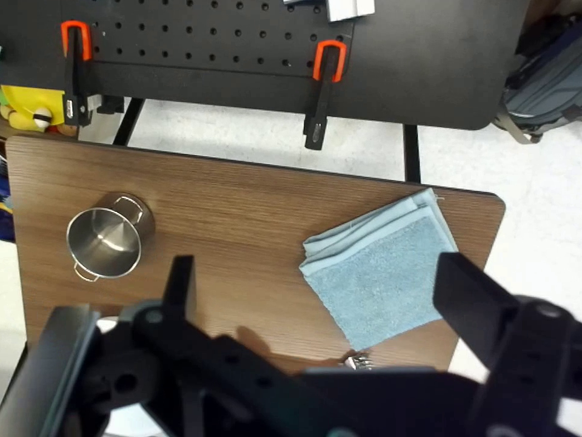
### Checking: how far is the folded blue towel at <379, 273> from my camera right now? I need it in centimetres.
It's 54.5 cm away.

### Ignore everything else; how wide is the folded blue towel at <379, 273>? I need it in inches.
I'd say 6.8 in.

